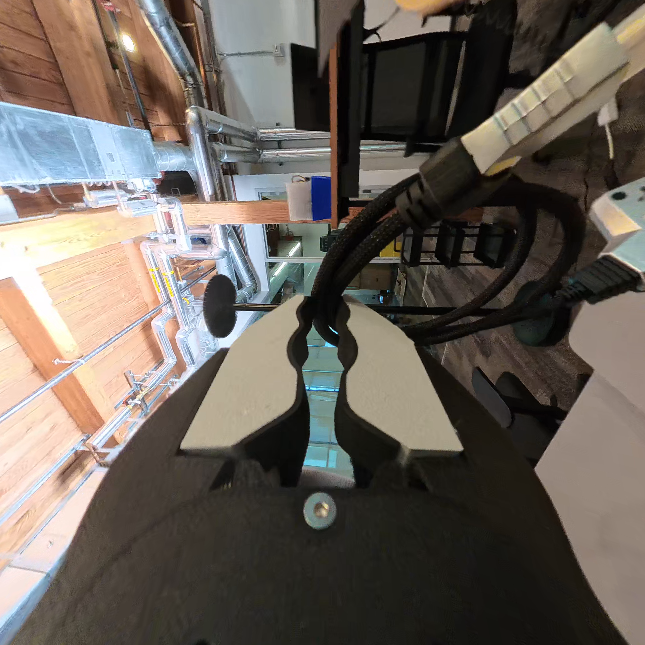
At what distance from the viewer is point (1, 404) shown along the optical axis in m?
1.878

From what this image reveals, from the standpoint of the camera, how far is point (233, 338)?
3.229m

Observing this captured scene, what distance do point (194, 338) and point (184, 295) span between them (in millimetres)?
555

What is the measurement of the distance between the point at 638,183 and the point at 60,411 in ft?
10.767

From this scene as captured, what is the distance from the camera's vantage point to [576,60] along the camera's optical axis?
2.53 inches

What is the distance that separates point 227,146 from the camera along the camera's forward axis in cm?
294.5

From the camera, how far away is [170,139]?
10.677 feet

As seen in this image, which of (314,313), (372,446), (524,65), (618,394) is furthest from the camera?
(524,65)

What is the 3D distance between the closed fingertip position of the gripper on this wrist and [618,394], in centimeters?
52.3

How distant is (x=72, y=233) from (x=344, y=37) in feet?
6.332

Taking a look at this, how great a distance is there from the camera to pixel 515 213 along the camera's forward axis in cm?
182.8

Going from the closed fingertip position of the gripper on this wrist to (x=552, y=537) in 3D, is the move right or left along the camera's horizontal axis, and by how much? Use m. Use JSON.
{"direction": "right", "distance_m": 0.041}

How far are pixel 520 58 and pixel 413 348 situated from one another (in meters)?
2.811

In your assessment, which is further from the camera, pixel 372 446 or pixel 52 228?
pixel 52 228

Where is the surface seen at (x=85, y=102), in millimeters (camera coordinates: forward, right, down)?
(2252, -1970, -1827)

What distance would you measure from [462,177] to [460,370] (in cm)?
295.3

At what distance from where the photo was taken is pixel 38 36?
202.3cm

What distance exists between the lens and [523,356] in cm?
169.9

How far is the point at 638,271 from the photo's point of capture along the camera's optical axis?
0.445 feet

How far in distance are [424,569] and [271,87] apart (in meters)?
4.803

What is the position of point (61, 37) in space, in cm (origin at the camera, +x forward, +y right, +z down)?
(205.2, -198.0, -216.1)

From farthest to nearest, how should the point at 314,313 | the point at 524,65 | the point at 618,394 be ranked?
the point at 524,65 > the point at 618,394 > the point at 314,313

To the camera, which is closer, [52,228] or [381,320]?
[381,320]

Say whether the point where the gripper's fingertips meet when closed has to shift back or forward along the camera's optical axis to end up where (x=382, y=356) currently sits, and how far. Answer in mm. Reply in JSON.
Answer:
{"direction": "back", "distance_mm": 53}

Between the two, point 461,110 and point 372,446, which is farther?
point 461,110

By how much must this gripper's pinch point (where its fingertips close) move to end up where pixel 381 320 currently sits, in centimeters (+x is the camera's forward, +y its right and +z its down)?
(-3.5, 2.3, 1.0)

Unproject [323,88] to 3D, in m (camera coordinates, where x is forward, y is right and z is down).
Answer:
(1.309, 0.006, -1.130)
